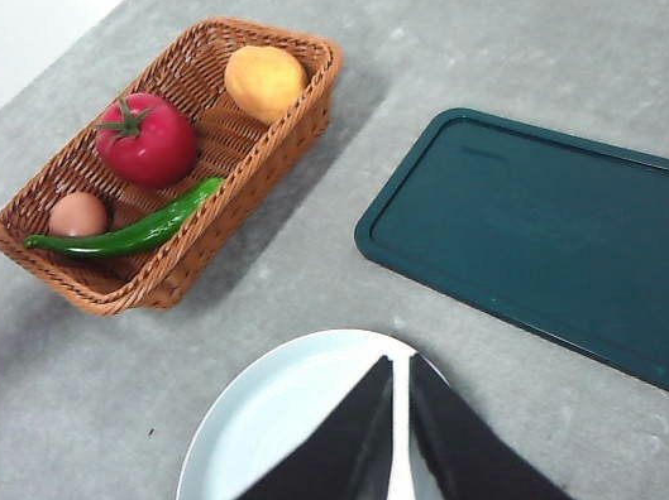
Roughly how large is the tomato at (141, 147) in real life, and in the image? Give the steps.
True size ≈ 7.8 cm
Edges: (117, 175), (176, 108)
Size in the image = √((176 - 117)² + (175 - 108)²) = 89 px
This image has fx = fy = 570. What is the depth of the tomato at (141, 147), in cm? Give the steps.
Depth = focal length × true size / size in the image = 570 × 7.8 / 89 = 50.0 cm
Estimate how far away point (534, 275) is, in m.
0.39
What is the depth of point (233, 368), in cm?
41.4
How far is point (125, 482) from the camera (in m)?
0.39
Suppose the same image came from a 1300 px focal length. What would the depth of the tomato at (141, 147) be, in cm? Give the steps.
Depth = focal length × true size / size in the image = 1300 × 7.8 / 89 = 113.9 cm
